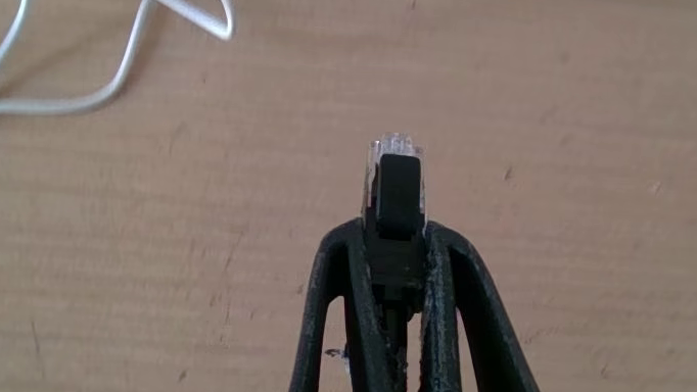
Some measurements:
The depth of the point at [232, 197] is 24 centimetres.
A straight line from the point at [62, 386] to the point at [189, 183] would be 8 centimetres long.
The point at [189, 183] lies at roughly 24 centimetres from the camera.
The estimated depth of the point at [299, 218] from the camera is 24 centimetres.
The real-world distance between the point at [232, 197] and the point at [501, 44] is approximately 13 centimetres.
